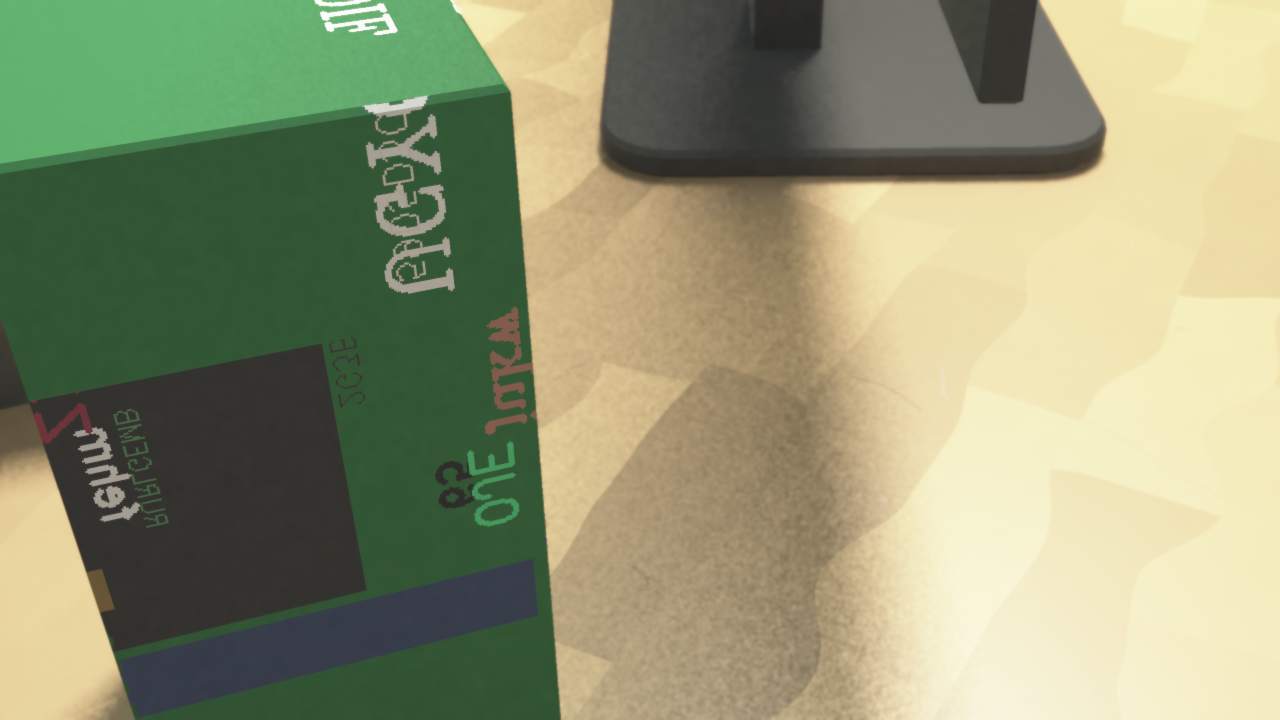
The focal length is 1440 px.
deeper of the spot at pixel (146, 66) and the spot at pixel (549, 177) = The spot at pixel (549, 177)
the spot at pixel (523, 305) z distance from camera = 18.6 centimetres
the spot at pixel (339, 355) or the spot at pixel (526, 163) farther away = The spot at pixel (526, 163)
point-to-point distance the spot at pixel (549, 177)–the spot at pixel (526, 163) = 1.3 centimetres
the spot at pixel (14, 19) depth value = 18.9 centimetres
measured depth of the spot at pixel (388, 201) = 17.2 centimetres
